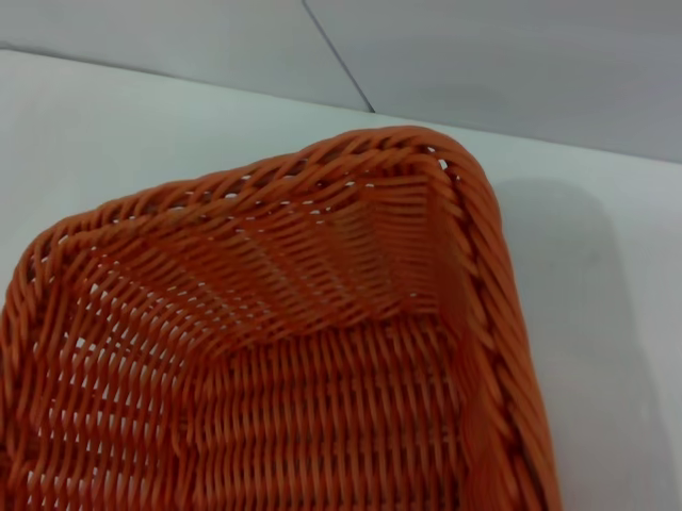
Input: Please compare the surface at (109, 111) and the surface at (411, 112) and say which is nearer to the camera.
Output: the surface at (411, 112)
Input: Estimate how far from the lens the surface at (567, 42) is. A rough figure will do.
Output: roughly 22 cm
Input: Depth reading at the surface at (353, 65)? A rough figure will do.
Output: roughly 31 cm
Input: Determine whether the surface at (173, 151) is positioned farther from the camera than the surface at (548, 170). (Y/N)
Output: Y
Input: What distance separates the surface at (159, 73) from the camera? A rough figure will do.
Output: roughly 44 cm
Input: Could you work out the distance between the surface at (567, 42) and the surface at (159, 73)? A rough figure will do.
Output: roughly 30 cm
